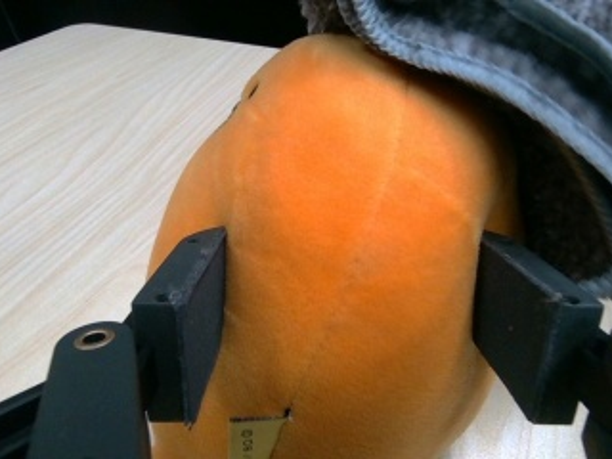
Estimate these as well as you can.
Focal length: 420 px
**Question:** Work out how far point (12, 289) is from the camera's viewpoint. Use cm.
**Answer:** 21.1 centimeters

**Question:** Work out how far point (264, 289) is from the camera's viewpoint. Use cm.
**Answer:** 8.3 centimeters

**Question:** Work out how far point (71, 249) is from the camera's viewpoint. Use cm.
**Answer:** 23.2 centimeters

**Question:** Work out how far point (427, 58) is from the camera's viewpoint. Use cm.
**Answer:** 8.1 centimeters

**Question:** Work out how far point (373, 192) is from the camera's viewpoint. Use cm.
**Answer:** 7.8 centimeters

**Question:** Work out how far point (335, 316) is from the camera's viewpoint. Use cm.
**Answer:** 7.9 centimeters

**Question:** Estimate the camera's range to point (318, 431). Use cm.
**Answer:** 8.3 centimeters

